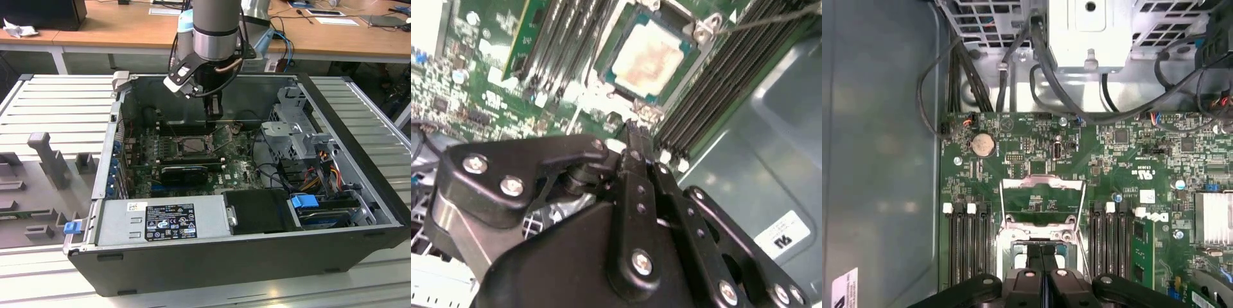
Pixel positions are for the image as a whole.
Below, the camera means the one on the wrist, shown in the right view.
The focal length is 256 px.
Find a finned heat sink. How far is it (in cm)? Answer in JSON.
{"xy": [1213, 219], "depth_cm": 21.1}
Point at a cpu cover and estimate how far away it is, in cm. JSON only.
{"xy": [1044, 178], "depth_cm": 22.3}
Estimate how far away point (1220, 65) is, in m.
0.171
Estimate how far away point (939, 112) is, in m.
0.231
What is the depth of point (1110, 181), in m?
0.224
